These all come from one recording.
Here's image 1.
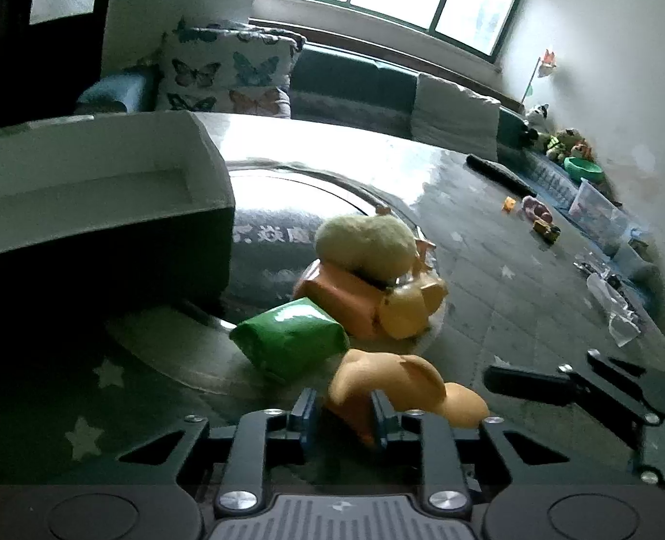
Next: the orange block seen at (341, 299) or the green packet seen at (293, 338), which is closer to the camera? the green packet
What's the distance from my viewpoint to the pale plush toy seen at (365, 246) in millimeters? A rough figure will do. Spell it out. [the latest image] two hundred seventy-one millimetres
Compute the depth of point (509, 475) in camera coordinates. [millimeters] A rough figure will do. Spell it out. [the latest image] fifty-eight millimetres
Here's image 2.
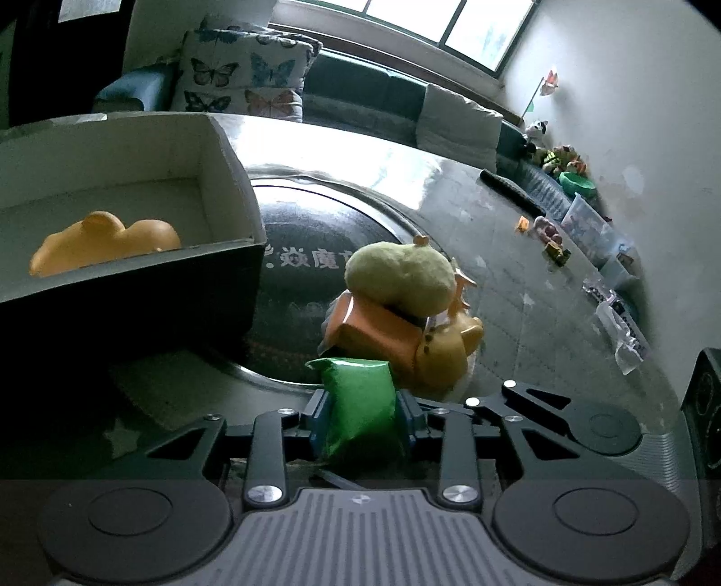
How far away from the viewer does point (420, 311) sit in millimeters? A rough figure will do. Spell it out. two hundred thirty-three millimetres
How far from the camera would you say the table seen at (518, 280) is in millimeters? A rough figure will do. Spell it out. three hundred seventy-seven millimetres
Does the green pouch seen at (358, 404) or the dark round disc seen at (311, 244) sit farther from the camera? the dark round disc
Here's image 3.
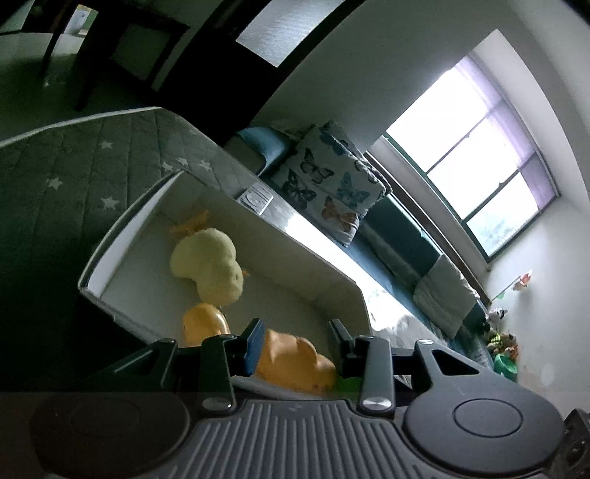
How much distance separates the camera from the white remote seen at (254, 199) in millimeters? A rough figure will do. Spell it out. four hundred fifty-eight millimetres
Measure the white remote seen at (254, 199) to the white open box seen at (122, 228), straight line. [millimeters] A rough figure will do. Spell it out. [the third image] three hundred six millimetres
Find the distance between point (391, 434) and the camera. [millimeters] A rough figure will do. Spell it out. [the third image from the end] one hundred five millimetres
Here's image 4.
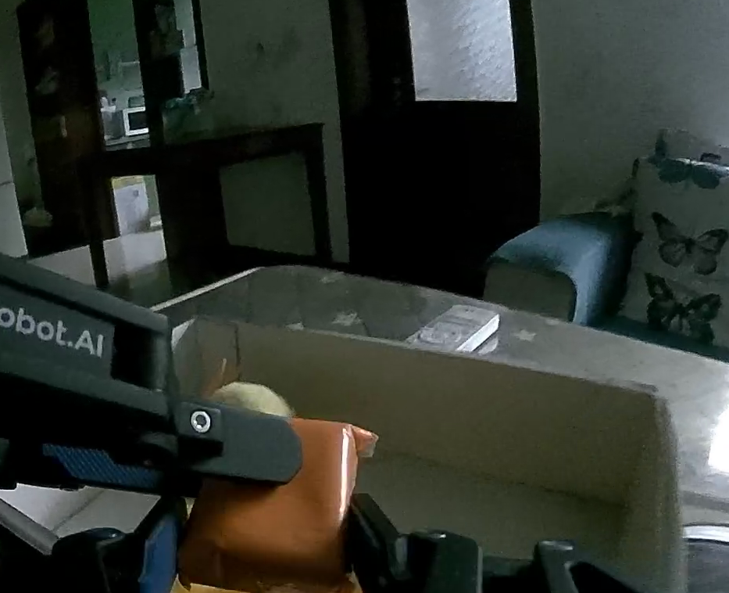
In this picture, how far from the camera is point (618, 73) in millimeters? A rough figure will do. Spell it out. one thousand six hundred fifty-five millimetres
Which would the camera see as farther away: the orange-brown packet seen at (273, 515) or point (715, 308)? point (715, 308)
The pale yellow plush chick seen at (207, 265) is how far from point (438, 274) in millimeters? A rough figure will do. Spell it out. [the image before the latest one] two thousand sixty-one millimetres
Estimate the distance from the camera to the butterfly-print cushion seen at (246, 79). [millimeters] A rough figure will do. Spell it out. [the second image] one thousand one hundred twenty-three millimetres
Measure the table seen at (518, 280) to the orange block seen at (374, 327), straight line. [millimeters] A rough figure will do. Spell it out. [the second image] two hundred fifty-two millimetres
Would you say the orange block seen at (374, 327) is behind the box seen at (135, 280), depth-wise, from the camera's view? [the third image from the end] yep
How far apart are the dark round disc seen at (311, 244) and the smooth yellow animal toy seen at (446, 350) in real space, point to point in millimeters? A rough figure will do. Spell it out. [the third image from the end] one hundred fifty millimetres
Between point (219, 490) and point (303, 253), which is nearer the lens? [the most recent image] point (219, 490)
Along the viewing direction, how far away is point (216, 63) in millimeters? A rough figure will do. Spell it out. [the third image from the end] one thousand thirty-two millimetres
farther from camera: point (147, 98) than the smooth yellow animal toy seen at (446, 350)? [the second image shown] yep
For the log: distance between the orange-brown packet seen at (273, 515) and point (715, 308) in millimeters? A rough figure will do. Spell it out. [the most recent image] one thousand four hundred forty-two millimetres
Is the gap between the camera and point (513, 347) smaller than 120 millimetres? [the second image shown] nope
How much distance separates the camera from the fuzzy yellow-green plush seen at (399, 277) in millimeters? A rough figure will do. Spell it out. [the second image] two hundred twenty-seven millimetres
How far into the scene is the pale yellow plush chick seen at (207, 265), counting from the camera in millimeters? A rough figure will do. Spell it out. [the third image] two hundred forty-one millimetres
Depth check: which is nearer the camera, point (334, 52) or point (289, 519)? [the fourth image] point (289, 519)
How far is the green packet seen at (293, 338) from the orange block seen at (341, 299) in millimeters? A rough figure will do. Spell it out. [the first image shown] sixty millimetres
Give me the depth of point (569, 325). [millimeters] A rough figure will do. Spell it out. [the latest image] five hundred fifteen millimetres
